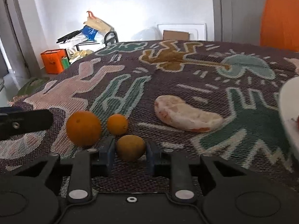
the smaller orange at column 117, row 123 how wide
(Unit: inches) It measures about 1.0 inches.
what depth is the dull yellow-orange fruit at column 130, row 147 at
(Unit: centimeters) I'd estimate 12.5 centimeters.
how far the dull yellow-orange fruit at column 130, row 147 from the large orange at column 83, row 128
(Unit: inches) Around 3.0 inches, point to point.
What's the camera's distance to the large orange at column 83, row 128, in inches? 7.2 inches from the camera.
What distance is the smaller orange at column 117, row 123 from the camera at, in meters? It's 0.198 meters away.
